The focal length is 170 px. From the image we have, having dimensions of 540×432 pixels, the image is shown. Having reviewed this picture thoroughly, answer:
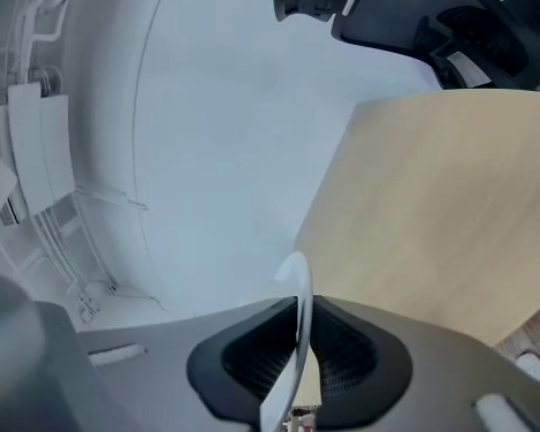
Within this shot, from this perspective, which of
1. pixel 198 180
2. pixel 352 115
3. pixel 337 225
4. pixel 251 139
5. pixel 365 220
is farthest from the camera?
pixel 198 180

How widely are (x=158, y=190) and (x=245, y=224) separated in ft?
2.51

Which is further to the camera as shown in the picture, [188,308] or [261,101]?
[188,308]

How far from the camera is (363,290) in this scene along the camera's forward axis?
33.9cm

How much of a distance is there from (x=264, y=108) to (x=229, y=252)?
114.3 cm

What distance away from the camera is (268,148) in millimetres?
987

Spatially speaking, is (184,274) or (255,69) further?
(184,274)

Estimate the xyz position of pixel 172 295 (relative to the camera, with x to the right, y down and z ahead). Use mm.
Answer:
(-1378, 1073, 2225)

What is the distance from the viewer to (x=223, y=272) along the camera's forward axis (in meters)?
1.68

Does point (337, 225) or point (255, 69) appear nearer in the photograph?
point (337, 225)

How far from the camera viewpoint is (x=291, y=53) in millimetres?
701

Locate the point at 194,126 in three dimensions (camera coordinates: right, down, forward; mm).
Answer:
(-489, -549, 1010)

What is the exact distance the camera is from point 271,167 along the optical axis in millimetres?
1045

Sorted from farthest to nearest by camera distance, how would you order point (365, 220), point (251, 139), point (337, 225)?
point (251, 139) > point (337, 225) > point (365, 220)

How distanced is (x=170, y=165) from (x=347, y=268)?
1.29m

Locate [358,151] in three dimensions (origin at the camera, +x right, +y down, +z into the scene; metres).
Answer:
(0.332, -0.251, 0.584)

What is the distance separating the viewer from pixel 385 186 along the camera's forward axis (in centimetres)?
36.4

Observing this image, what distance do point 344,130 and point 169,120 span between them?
1.09 meters

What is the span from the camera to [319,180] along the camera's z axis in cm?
101.7

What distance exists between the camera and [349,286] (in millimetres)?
401

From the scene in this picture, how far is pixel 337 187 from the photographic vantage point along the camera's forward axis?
70.5 centimetres

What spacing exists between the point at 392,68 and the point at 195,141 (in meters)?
1.22

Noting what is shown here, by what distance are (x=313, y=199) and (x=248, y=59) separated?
0.90 metres
